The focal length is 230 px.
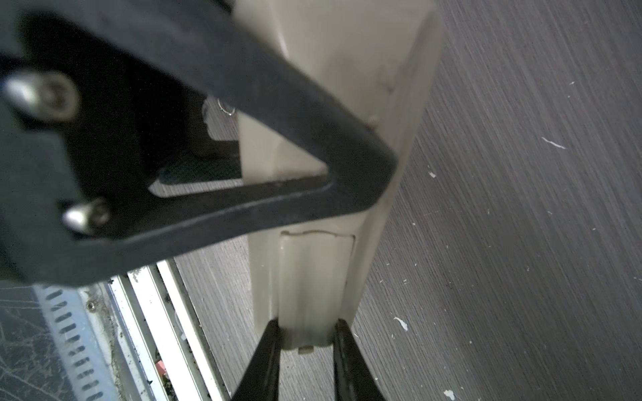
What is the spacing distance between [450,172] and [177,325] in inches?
11.73

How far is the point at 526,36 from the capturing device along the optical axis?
213 mm

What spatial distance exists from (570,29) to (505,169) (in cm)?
13.7

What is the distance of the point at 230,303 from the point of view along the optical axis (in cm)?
21.7

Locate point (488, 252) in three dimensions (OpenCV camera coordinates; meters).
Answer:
(0.171, 0.044, 0.211)

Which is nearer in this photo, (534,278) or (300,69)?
(300,69)

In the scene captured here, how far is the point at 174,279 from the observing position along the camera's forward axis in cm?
22.0

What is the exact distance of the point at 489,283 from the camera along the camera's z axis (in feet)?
0.692

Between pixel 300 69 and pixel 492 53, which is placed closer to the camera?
pixel 300 69

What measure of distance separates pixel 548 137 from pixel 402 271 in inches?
7.17

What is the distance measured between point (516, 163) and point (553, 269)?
98 millimetres

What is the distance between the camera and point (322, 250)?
72 mm

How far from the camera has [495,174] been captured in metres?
0.212

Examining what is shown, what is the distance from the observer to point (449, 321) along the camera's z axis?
0.693ft

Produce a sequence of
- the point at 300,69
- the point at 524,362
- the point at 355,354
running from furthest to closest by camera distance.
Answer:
the point at 524,362 → the point at 355,354 → the point at 300,69

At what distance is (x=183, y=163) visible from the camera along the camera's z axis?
0.276ft

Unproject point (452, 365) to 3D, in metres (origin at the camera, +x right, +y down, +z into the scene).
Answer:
(0.137, 0.143, 0.211)

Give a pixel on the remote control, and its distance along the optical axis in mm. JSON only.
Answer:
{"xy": [313, 271], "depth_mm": 75}
